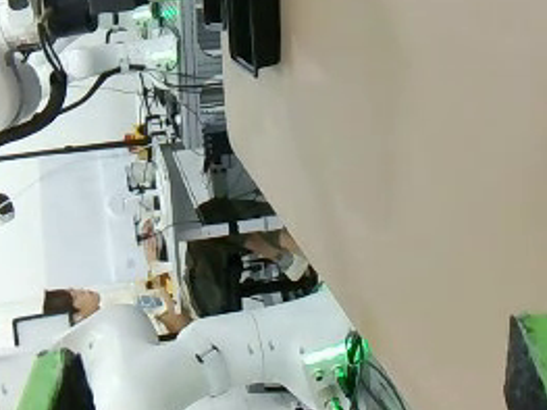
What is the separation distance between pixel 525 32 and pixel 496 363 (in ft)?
0.644

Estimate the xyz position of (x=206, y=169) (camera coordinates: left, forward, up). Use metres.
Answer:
(0.296, 3.336, 0.154)

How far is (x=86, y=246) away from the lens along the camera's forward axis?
8.785 feet

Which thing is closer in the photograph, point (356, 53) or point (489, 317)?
point (489, 317)

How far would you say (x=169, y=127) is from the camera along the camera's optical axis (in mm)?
2934

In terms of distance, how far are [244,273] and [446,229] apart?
2932 mm

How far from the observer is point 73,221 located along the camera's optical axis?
8.954ft

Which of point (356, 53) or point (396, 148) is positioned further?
point (356, 53)

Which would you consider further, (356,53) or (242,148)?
(242,148)

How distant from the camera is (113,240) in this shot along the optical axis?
2.724m

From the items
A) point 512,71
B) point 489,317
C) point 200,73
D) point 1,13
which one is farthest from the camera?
point 200,73

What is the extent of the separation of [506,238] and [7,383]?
930 millimetres

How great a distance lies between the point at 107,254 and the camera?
105.65 inches

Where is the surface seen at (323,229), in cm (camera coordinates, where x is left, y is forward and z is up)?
(-4.8, 73.7, -2.5)

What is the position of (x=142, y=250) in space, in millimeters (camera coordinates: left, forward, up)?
(484, 2760, -171)

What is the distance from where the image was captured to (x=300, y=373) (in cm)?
110.0

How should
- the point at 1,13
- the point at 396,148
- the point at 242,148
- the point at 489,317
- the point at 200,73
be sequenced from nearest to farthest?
the point at 489,317, the point at 396,148, the point at 1,13, the point at 242,148, the point at 200,73

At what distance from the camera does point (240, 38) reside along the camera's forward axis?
32.74 inches

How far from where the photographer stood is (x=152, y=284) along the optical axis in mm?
2850

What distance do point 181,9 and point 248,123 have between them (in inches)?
63.93

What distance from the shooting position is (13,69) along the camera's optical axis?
86.4 centimetres

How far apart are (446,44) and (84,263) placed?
7.762ft

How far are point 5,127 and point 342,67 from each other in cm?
48.3
